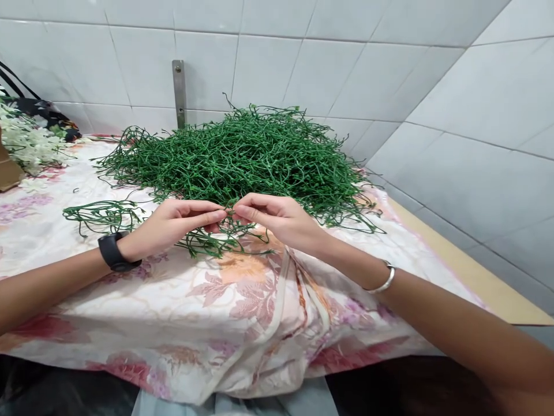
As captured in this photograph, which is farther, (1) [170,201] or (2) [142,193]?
(2) [142,193]

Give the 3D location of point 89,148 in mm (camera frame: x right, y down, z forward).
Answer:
(-526, -231, 382)

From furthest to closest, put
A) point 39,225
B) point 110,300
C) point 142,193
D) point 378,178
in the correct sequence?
point 378,178, point 142,193, point 39,225, point 110,300

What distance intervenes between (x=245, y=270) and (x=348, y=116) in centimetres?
67.9

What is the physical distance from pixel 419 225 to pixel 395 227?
0.234 feet

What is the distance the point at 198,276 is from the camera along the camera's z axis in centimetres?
19.8

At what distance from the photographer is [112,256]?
132mm

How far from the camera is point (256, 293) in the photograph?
0.205 metres

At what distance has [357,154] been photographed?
0.782 metres

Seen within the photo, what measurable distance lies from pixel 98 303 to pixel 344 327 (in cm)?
25.9

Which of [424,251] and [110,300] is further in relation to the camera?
[424,251]

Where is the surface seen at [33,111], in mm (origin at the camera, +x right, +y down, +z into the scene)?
(-591, -323, 282)

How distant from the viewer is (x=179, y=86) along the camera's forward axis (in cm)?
43.5

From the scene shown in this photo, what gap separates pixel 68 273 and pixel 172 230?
102 millimetres

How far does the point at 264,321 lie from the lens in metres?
0.196

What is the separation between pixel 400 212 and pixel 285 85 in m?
0.504

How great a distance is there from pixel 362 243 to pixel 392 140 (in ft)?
1.990

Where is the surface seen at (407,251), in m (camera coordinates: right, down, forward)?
(0.176, 0.083, 0.340)

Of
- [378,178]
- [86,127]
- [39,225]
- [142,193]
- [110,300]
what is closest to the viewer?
[110,300]

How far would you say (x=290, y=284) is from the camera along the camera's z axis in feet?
0.748

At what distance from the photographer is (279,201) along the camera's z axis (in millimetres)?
201

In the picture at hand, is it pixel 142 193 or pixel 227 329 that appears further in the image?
pixel 142 193

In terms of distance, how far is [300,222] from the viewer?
199 mm
